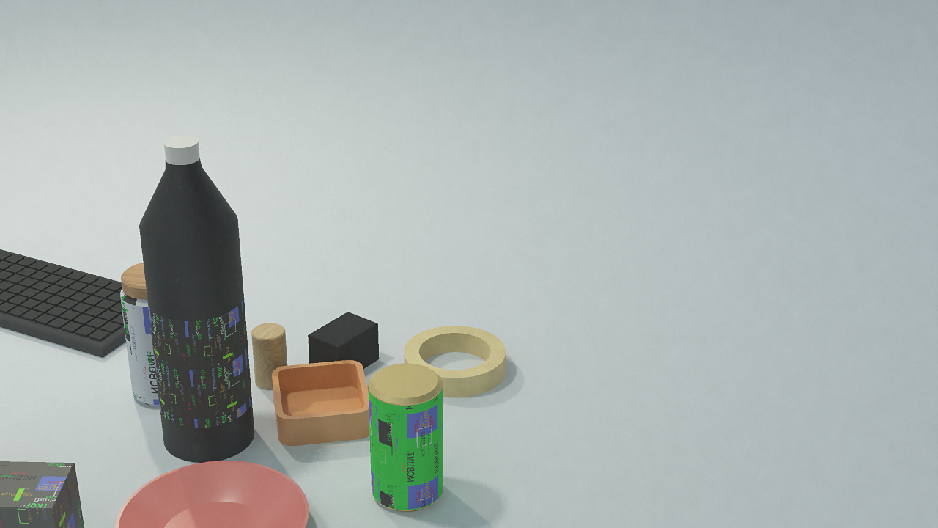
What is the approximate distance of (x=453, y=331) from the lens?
149.6 centimetres

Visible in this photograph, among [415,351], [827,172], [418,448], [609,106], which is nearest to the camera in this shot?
[418,448]

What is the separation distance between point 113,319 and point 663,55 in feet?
3.958

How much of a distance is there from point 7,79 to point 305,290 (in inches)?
35.88

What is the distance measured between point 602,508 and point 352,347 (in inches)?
13.11

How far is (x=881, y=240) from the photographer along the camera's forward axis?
1757 mm

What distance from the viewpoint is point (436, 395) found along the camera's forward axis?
1211 millimetres

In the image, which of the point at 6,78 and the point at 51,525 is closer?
the point at 51,525

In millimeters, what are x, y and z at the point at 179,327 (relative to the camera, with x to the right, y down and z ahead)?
(-261, 57, 1253)

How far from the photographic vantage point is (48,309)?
155.0cm

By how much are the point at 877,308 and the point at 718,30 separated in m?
1.038

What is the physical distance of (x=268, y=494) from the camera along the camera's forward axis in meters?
1.256

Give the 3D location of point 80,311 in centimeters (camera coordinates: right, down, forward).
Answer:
(-43.3, 5.3, 154.6)

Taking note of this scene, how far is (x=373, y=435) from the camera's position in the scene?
1232 mm

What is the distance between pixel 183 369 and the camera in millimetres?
1273

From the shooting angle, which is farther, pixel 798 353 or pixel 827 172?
pixel 827 172

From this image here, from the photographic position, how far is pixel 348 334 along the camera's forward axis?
1.448 m
